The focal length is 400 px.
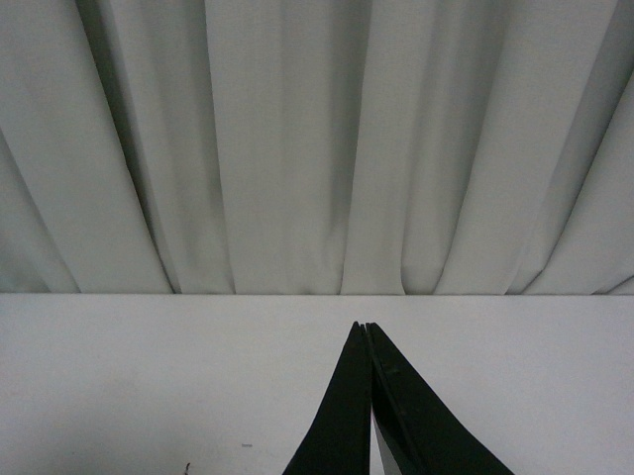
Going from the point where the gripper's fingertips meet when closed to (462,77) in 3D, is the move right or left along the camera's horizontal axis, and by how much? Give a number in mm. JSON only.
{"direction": "right", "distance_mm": 130}

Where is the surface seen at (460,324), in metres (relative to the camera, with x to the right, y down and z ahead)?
(0.185, 0.106, 0.510)

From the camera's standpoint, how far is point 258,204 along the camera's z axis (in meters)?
0.44

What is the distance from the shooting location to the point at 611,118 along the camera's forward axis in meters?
0.39

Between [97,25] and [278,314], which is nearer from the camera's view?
[97,25]

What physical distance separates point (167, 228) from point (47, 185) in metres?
0.13

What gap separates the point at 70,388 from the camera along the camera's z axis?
42.6 cm

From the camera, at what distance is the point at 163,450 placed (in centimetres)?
36.7

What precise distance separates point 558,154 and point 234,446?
428 millimetres

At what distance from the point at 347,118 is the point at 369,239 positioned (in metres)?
0.15

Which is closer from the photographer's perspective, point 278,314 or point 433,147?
point 433,147

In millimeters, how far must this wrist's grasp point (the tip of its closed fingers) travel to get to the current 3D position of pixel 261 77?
315

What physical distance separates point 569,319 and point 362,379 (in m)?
0.55

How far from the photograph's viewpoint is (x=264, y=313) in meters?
0.53

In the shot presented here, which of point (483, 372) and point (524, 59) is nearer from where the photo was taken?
point (524, 59)

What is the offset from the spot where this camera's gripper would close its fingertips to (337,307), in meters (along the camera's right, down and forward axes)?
(0.019, 0.066, 0.436)

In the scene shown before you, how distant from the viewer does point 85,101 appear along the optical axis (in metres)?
0.38

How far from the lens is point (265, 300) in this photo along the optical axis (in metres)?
0.55

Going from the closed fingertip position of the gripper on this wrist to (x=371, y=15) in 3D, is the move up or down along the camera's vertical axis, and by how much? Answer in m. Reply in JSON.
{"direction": "up", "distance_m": 0.213}

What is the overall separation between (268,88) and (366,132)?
0.334 feet

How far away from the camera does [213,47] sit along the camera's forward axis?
33.9 cm

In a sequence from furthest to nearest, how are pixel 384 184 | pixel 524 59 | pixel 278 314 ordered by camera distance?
pixel 278 314 → pixel 384 184 → pixel 524 59

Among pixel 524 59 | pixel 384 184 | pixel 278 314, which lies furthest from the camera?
pixel 278 314

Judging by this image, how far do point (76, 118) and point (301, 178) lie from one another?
0.23m

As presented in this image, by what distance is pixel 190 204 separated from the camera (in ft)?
1.52

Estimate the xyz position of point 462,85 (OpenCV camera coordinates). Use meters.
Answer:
(0.139, -0.151, 0.378)

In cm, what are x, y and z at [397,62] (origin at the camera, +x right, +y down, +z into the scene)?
(7.1, -16.0, 34.9)
